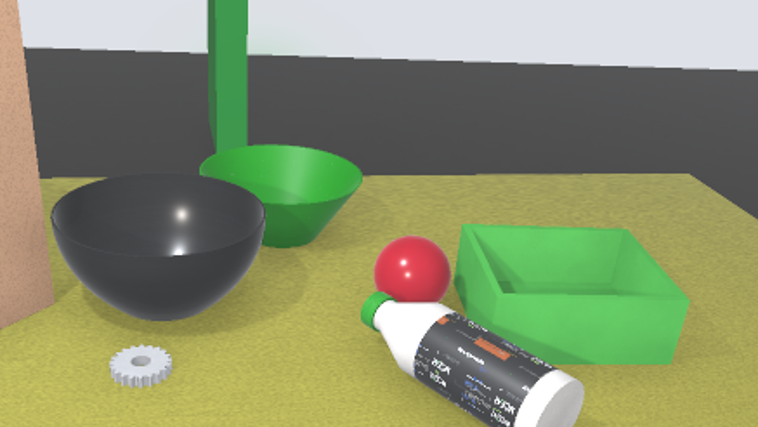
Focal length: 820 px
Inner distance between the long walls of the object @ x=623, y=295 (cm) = 12.1
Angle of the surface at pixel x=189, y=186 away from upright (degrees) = 6
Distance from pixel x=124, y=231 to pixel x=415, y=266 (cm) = 26.4
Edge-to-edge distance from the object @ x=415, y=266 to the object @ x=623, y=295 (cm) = 1.7
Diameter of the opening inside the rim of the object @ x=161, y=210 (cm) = 16.3
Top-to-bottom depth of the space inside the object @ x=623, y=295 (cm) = 5.5
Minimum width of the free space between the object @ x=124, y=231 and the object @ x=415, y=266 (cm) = 9.7
